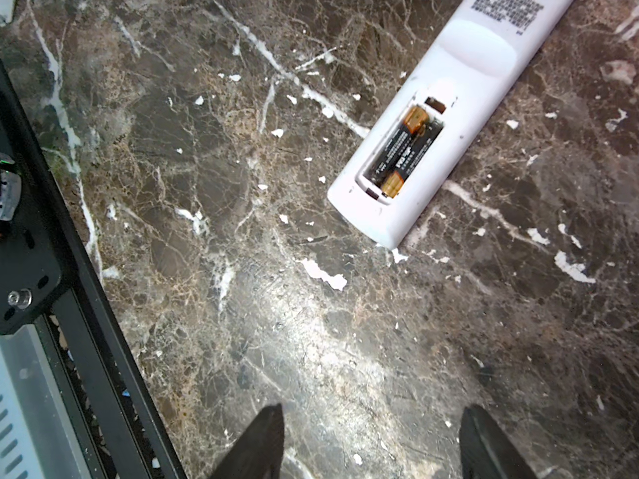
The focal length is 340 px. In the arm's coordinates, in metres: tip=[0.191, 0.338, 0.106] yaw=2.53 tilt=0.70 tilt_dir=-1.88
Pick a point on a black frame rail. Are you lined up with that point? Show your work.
Black frame rail: pixel (40, 258)
Spot straight below the gripper: (407, 367)
Gap right in the picture ≈ -0.265 m
Gap up in the picture ≈ 0.064 m
Picture right, in the arm's axes = (cos(yaw), sin(yaw)) = (cos(2.53), sin(2.53)) = (-0.819, 0.574)
Picture up, in the arm's axes = (-sin(yaw), cos(yaw)) = (-0.574, -0.819)
Move = gap right × picture right + gap up × picture up = -0.265 × (-0.819, 0.574) + 0.064 × (-0.574, -0.819) = (0.180, -0.205) m
Goal = tip + move = (0.191, 0.338) + (0.180, -0.205) = (0.371, 0.133) m
Length of the move = √(0.180² + (-0.205)²) = 0.273 m
Lined up (within 0.02 m)? 0.273 ≥ 0.02, so no
